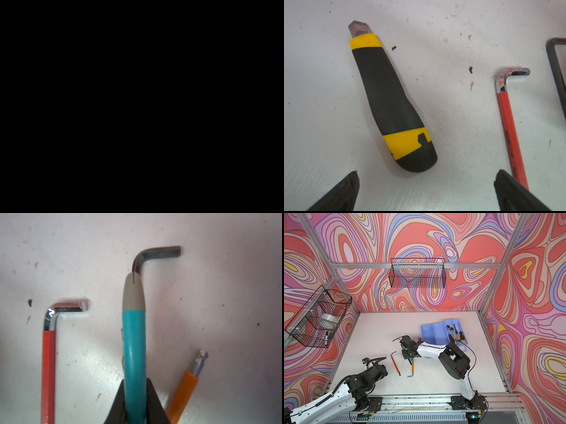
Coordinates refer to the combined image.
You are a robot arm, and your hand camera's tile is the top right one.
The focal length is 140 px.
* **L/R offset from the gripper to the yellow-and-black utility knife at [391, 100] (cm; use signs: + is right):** -3.0
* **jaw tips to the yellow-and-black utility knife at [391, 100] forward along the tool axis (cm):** 5.6
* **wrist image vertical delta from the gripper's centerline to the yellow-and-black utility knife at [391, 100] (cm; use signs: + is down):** -3.1
